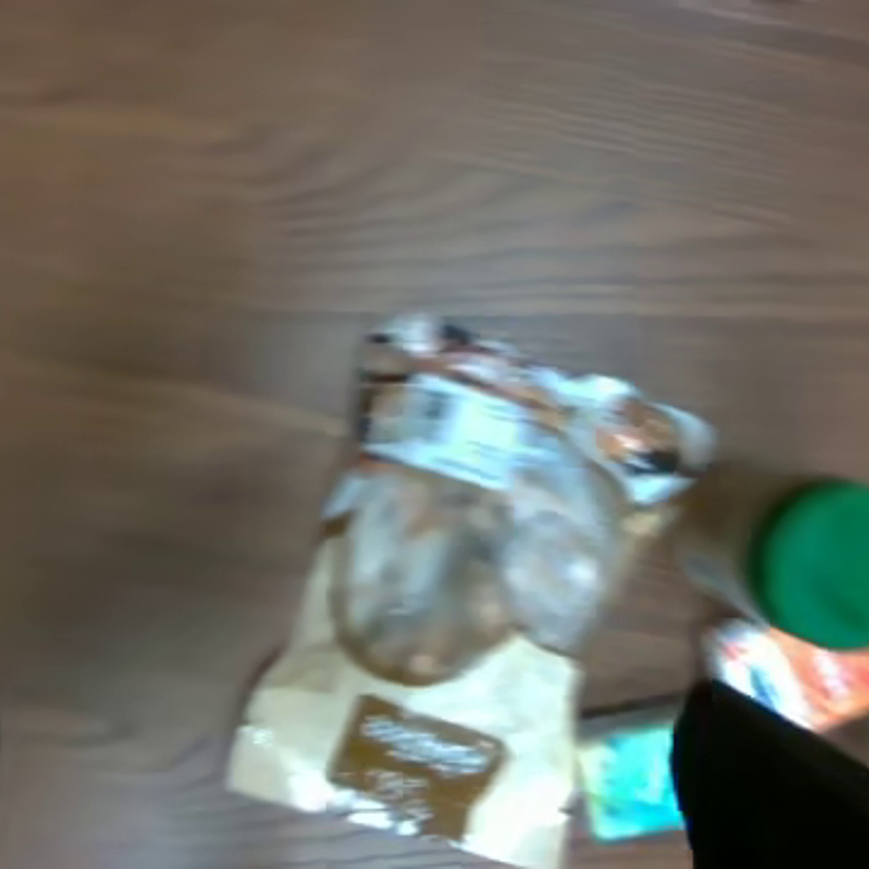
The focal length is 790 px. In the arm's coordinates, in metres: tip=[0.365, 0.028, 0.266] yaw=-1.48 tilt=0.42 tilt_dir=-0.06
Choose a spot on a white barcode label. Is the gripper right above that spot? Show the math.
White barcode label: at (452, 435)
Spot straight below the gripper: (289, 482)
Gap right in the image ≈ 0.069 m
Gap up in the image ≈ 0.024 m
Image right, in the arm's axes = (cos(yaw), sin(yaw)) = (cos(-1.48), sin(-1.48)) = (0.091, -0.996)
Image up, in the arm's axes = (-sin(yaw), cos(yaw)) = (0.996, 0.091)
Move = gap right × image right + gap up × image up = 0.069 × (0.091, -0.996) + 0.024 × (0.996, 0.091) = (0.030, -0.067) m
Goal = tip + move = (0.365, 0.028) + (0.030, -0.067) = (0.395, -0.039) m
Length of the move = √(0.030² + (-0.067)²) = 0.073 m
Lined up (within 0.02 m)? 0.073 ≥ 0.02, so no
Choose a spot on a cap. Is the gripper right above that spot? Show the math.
Cap: at (843, 546)
Spot straight below the gripper: (289, 482)
Gap right in the image ≈ 0.208 m
Gap up in the image ≈ -0.016 m
Image right, in the arm's axes = (cos(yaw), sin(yaw)) = (cos(-1.48), sin(-1.48)) = (0.091, -0.996)
Image up, in the arm's axes = (-sin(yaw), cos(yaw)) = (0.996, 0.091)
Move = gap right × image right + gap up × image up = 0.208 × (0.091, -0.996) + (-0.016) × (0.996, 0.091) = (0.003, -0.209) m
Goal = tip + move = (0.365, 0.028) + (0.003, -0.209) = (0.368, -0.181) m
Length of the move = √(0.003² + (-0.209)²) = 0.209 m
Lined up (within 0.02 m)? 0.209 ≥ 0.02, so no
